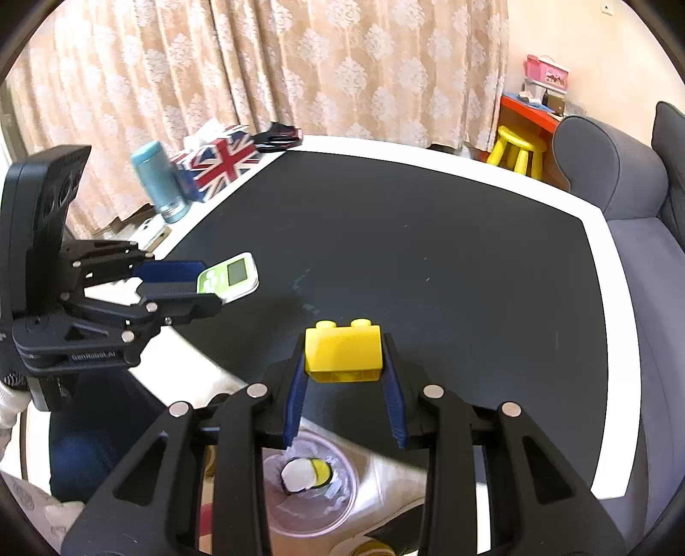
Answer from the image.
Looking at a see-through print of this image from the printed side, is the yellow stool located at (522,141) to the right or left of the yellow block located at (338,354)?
right

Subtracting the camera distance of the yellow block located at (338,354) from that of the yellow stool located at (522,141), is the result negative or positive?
positive

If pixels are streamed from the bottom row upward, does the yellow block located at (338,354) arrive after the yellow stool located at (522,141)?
no

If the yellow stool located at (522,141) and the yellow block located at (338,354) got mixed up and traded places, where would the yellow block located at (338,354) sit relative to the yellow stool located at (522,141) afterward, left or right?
right

